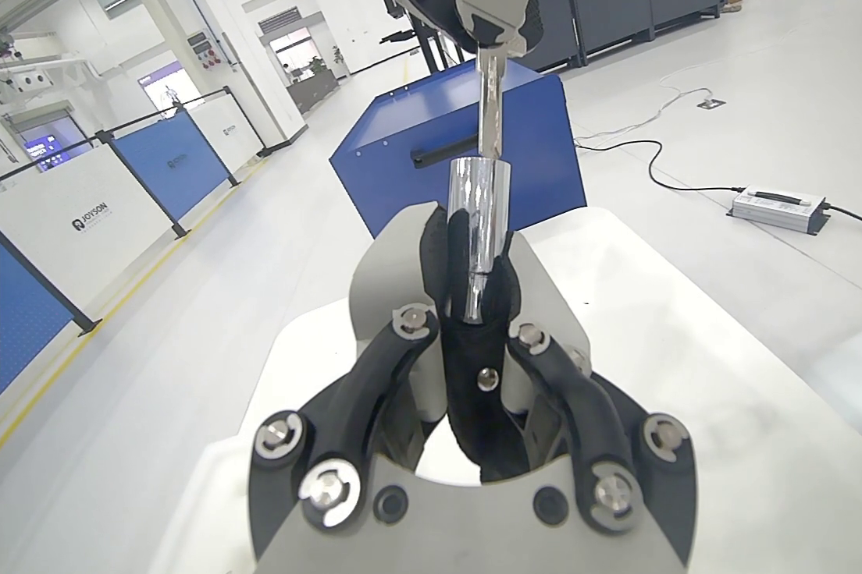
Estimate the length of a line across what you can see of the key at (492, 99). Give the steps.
Actual size ≈ 3.3 cm
Edges: (492, 158), (493, 50)
Size in the image = √((493 − 492)² + (158 − 50)²) = 108 px
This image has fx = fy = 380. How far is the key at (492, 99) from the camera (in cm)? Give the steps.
Depth = focal length × actual size / size in the image = 380 × 3.3 / 108 = 11.6 cm
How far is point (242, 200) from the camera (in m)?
4.165
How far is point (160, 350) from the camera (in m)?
1.989
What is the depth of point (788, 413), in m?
0.286
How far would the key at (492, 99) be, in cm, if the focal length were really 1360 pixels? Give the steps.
Depth = focal length × actual size / size in the image = 1360 × 3.3 / 108 = 41.6 cm
